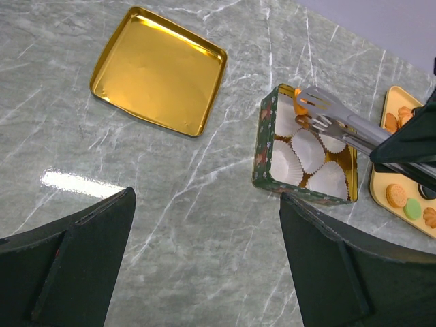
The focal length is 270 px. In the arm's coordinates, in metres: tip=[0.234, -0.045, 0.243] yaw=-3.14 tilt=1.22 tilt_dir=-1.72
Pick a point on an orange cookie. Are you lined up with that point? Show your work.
Orange cookie: pixel (300, 107)
Spot straight below the gripper: (147, 226)
Error right in the image: about 0.198 m
Error up in the image: about 0.180 m
Image right, in the arm's axes = (cos(yaw), sin(yaw)) = (cos(-3.14), sin(-3.14)) = (-1.000, -0.002)
Image up, in the arm's axes = (-sin(yaw), cos(yaw)) = (0.002, -1.000)
Move = error right * image right + error up * image up = 0.198 * (-1.000, -0.002) + 0.180 * (0.002, -1.000) = (-0.198, -0.180) m
New position = tip + move = (0.234, -0.045) + (-0.198, -0.180) = (0.036, -0.225) m
Length of the move = sqrt((-0.198)^2 + (-0.180)^2) = 0.268 m
Lined up (within 0.02 m)? 0.268 >= 0.02, so no
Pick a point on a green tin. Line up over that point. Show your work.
Green tin: pixel (262, 146)
Spot straight below the gripper: (147, 226)
Error right in the image: about 0.163 m
Error up in the image: about 0.129 m
Image right, in the arm's axes = (cos(yaw), sin(yaw)) = (cos(-3.14), sin(-3.14)) = (-1.000, -0.002)
Image up, in the arm's axes = (-sin(yaw), cos(yaw)) = (0.002, -1.000)
Move = error right * image right + error up * image up = 0.163 * (-1.000, -0.002) + 0.129 * (0.002, -1.000) = (-0.163, -0.129) m
New position = tip + move = (0.234, -0.045) + (-0.163, -0.129) = (0.071, -0.174) m
Length of the move = sqrt((-0.163)^2 + (-0.129)^2) = 0.208 m
Lined up before the move (within 0.02 m)? 0.208 >= 0.02, so no
